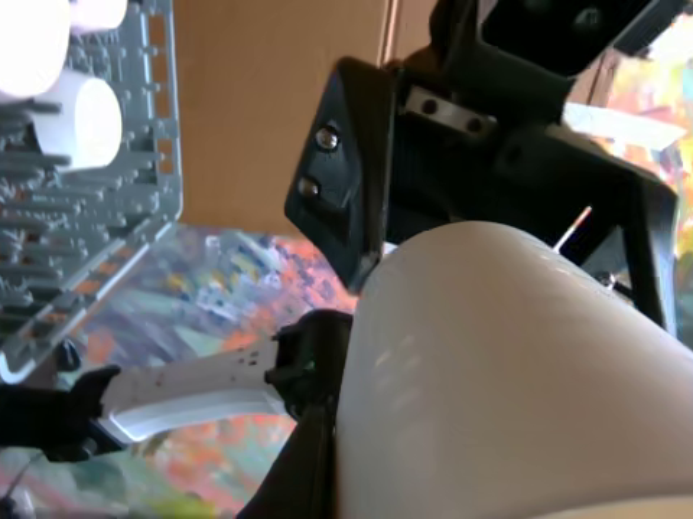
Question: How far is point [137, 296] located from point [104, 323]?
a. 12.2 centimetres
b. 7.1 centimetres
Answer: a

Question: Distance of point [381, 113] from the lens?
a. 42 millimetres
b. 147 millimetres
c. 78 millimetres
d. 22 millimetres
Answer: b

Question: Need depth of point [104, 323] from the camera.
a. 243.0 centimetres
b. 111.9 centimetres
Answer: b

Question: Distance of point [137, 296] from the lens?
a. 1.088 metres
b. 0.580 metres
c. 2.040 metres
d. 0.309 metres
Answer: a

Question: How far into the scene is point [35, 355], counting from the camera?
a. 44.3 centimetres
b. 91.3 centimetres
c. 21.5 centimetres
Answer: a

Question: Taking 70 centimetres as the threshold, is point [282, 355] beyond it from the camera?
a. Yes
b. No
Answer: b

